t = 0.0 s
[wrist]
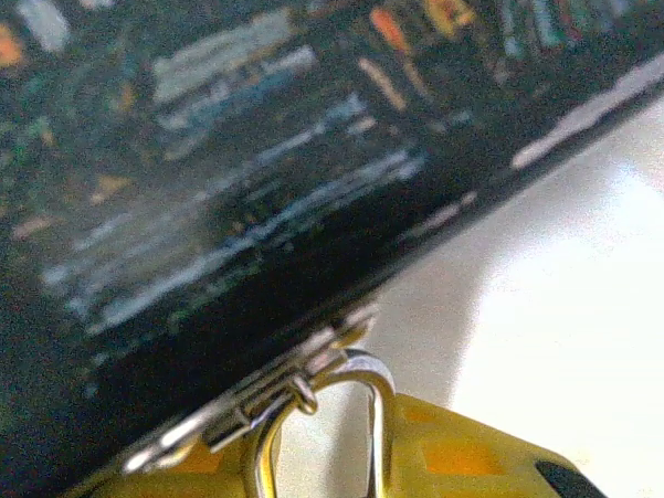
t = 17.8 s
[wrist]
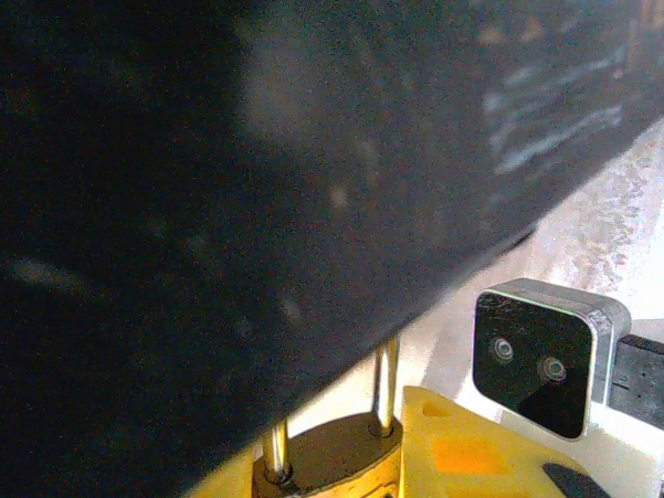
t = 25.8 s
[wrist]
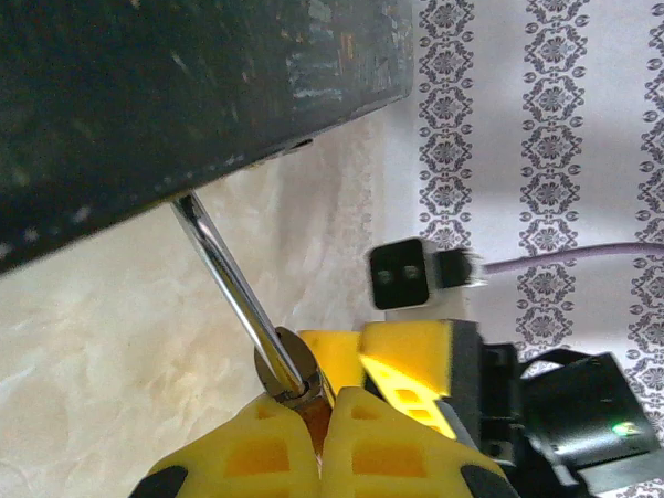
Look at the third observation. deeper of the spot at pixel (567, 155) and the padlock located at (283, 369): the spot at pixel (567, 155)
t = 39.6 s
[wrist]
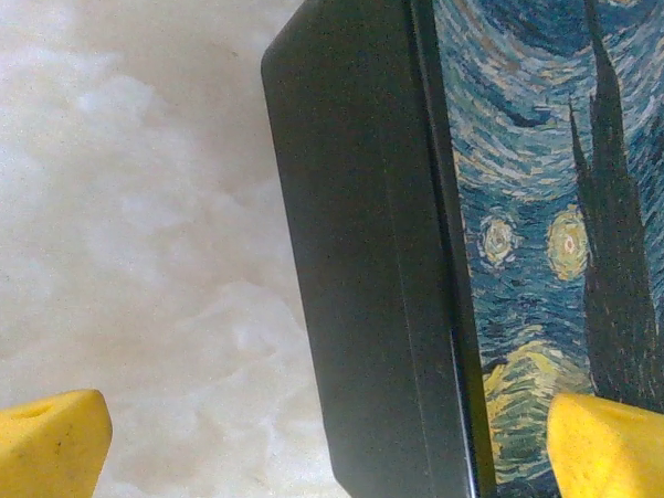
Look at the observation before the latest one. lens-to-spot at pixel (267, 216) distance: 245 mm
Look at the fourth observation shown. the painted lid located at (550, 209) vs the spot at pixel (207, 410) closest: the painted lid located at (550, 209)
